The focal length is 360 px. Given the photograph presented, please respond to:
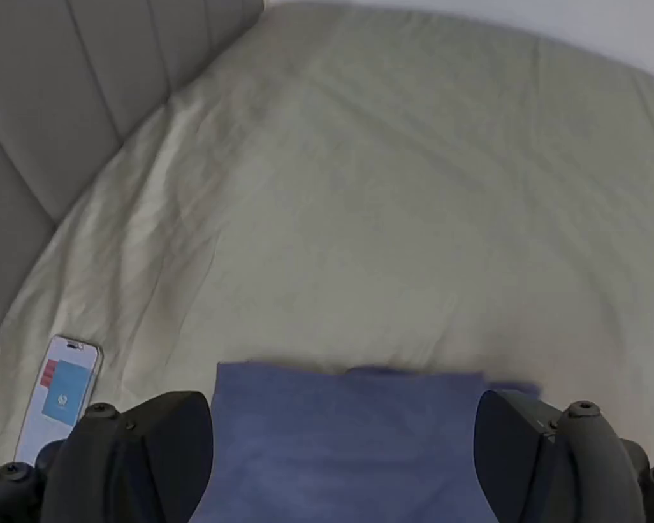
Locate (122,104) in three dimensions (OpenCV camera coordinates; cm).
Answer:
(-31.8, -23.3, 46.2)

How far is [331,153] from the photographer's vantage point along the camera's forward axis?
1.442ft

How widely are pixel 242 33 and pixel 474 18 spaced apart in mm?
599

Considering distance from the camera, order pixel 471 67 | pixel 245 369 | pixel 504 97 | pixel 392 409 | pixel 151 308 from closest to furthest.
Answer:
pixel 392 409 < pixel 245 369 < pixel 151 308 < pixel 504 97 < pixel 471 67

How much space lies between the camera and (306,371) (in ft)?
0.92

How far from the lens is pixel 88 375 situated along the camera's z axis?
0.959ft

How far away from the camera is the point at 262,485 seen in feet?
0.78

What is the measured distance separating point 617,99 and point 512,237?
534 mm

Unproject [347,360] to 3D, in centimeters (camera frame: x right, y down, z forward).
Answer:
(1.7, 8.6, 30.5)

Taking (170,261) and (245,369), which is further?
(170,261)

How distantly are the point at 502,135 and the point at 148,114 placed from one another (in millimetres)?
559

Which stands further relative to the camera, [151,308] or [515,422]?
[151,308]

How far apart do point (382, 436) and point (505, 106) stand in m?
0.51

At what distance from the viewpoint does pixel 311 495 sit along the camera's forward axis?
0.773 feet

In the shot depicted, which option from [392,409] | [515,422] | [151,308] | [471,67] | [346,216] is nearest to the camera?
[515,422]

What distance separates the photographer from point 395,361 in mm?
301

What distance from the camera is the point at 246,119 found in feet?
1.59

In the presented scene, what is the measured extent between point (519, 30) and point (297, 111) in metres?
0.67

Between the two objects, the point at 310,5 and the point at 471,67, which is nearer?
the point at 471,67

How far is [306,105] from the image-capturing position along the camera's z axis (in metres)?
0.50

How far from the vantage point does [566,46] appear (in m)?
0.67

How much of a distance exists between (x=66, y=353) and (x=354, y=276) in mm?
308

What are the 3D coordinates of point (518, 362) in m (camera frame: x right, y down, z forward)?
(0.173, 0.095, 0.292)
